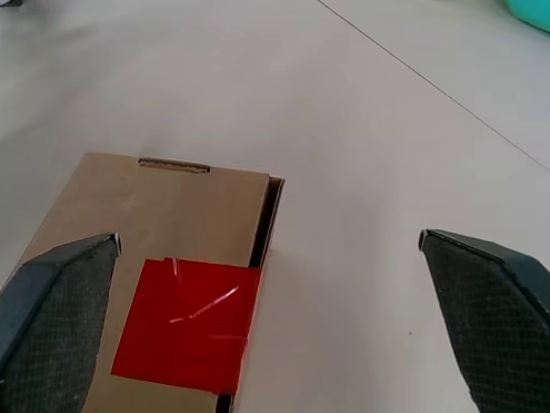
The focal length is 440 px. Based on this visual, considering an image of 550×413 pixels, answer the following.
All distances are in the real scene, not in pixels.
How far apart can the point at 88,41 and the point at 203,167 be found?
25.9 cm

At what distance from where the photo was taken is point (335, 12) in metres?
0.41

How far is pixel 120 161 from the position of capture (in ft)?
0.65

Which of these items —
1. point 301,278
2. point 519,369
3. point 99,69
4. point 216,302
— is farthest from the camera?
point 99,69

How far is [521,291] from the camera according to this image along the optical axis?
0.230ft

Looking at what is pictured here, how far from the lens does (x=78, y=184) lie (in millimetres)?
189

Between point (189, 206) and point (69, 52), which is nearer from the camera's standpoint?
point (189, 206)

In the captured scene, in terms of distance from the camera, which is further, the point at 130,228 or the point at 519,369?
the point at 130,228

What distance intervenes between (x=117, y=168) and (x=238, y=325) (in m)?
0.10

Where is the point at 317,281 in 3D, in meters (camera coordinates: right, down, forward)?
(0.022, 0.039, 0.228)

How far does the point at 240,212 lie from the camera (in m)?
0.18

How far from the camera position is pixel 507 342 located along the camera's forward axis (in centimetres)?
7.2

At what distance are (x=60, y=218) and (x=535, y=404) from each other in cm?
17.2

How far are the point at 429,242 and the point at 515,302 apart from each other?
0.03 meters

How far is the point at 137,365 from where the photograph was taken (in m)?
0.14

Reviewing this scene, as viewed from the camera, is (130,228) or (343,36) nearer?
(130,228)

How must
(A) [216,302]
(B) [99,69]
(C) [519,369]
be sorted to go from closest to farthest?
(C) [519,369] → (A) [216,302] → (B) [99,69]

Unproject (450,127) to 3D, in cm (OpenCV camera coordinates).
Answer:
(12.2, -5.5, 30.9)

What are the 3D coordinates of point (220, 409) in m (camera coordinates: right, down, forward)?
(-0.017, 0.061, 0.131)

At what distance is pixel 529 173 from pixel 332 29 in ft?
0.67

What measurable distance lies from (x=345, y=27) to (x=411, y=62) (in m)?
0.07

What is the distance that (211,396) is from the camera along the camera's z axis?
133 millimetres

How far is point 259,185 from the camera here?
190mm
